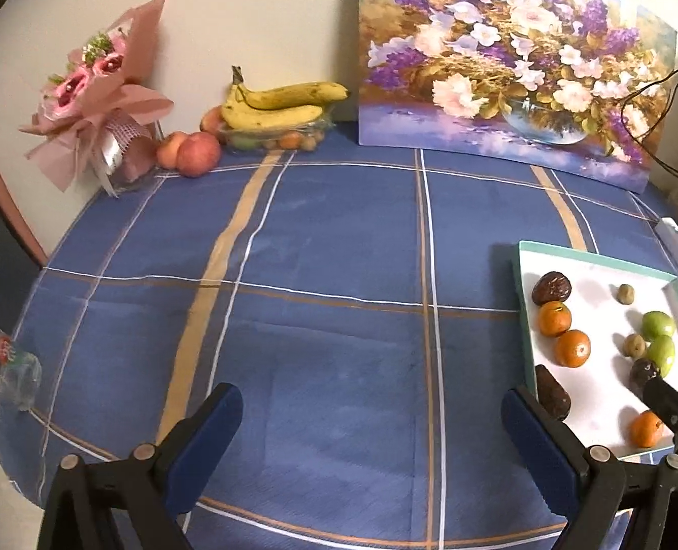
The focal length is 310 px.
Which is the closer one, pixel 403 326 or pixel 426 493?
pixel 426 493

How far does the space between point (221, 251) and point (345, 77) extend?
36.3 cm

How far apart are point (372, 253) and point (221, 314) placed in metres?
0.165

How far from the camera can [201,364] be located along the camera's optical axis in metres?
0.259

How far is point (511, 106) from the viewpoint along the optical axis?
37.6 cm

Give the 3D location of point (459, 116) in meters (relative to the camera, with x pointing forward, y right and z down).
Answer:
(0.408, 0.178, -0.247)

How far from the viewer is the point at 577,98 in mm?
331

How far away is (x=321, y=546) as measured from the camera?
16.0cm

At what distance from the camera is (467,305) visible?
278 millimetres

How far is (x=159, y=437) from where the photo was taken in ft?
0.707

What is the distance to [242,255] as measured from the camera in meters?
0.334

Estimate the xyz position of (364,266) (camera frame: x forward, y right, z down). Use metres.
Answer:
(0.313, 0.025, -0.008)

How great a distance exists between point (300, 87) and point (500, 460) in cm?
53.2

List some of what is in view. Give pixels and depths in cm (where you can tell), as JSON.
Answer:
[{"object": "glass", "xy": [1, 368]}, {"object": "flower painting", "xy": [506, 74], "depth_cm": 34.6}, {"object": "pink bouquet", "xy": [95, 95]}]

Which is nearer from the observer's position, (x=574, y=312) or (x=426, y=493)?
(x=426, y=493)

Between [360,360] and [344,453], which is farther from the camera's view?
[360,360]

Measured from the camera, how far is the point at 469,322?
0.267 metres

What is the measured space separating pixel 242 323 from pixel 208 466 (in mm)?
214
